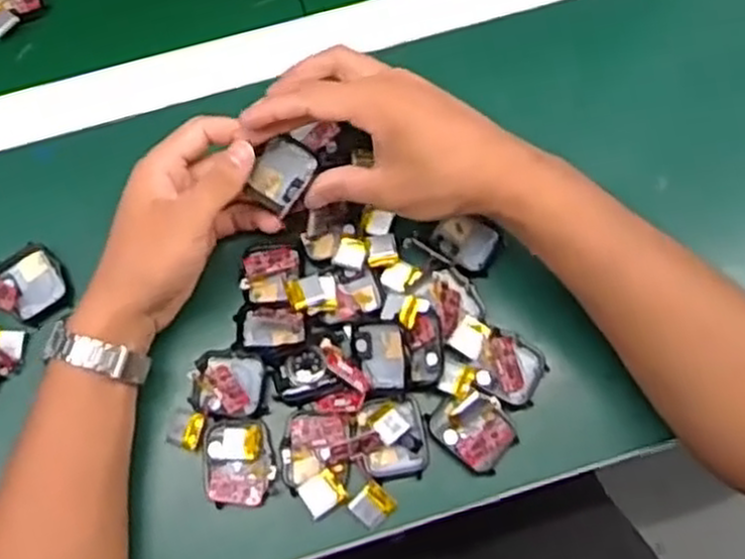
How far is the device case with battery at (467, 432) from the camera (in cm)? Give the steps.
Edge pixels: (440, 404), (502, 457)
Actual span ≈ 4.7 cm
Span in pixels = √((502 − 440)² + (457 − 404)²) = 82 px
Focal length ≈ 790 px
Distance from the camera = focal length × actual span ÷ span in pixels = 790 × 4.7 ÷ 82 = 45.3 cm
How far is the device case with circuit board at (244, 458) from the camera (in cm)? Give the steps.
Edge pixels: (241, 420), (241, 506)
Actual span ≈ 4.9 cm
Span in pixels = 506 − 420 = 86 px
Distance from the camera = focal length × actual span ÷ span in pixels = 790 × 4.9 ÷ 86 = 45.0 cm
